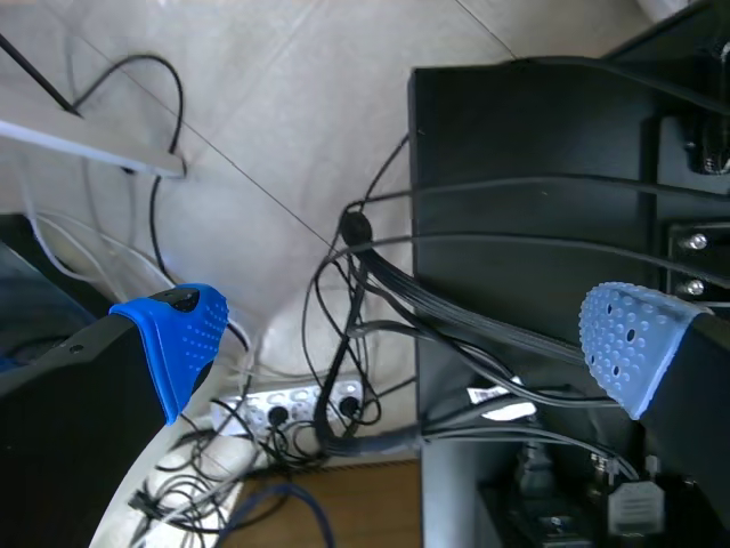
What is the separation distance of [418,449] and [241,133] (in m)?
0.632

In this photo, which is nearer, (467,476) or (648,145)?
(648,145)

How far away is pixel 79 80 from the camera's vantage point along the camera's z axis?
75.0 cm

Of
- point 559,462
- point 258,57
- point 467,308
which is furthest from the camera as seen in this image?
point 258,57

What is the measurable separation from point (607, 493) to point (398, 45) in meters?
0.719

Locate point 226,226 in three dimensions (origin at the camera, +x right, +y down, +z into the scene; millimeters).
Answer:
(-251, -100, 793)

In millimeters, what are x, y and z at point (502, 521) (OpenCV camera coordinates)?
(89, 157, 294)

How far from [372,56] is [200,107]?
0.306m

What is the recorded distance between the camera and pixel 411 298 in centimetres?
30.2

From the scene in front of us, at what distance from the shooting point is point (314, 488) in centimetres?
81.3

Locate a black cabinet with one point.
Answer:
(545, 168)

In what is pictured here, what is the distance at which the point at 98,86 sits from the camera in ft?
2.473

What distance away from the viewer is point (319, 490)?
80.4 centimetres

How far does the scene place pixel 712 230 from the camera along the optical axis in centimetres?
29.3

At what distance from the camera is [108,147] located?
0.552 metres

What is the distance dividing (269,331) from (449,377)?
557mm

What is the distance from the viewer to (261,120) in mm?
766

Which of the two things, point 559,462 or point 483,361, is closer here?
point 483,361
